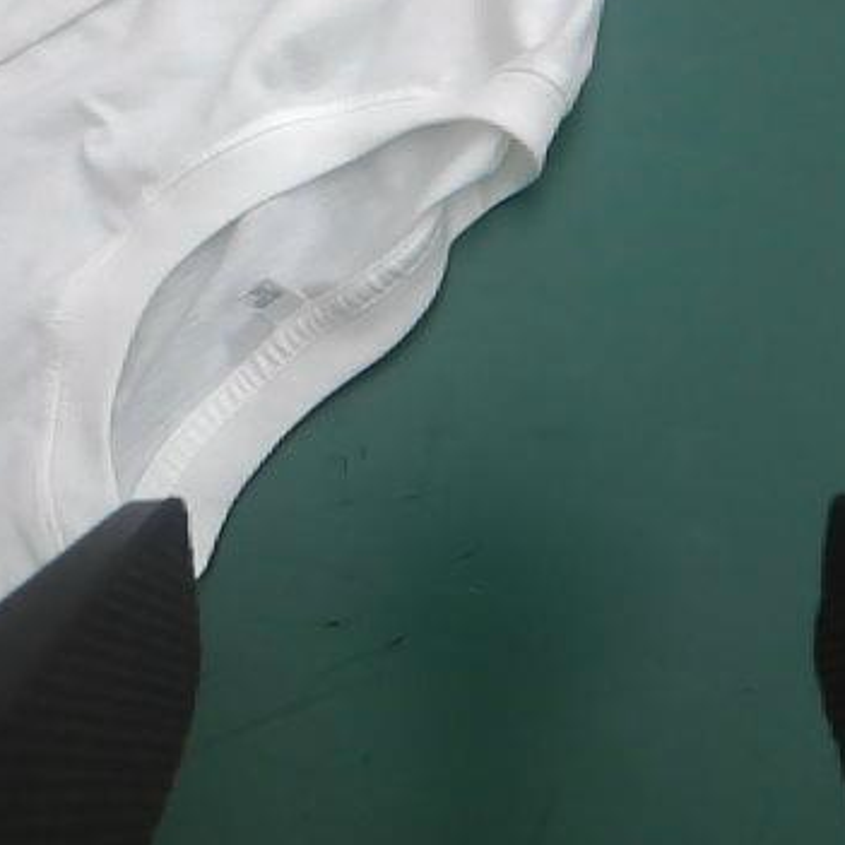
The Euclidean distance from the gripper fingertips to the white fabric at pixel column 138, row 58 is 298 millimeters.
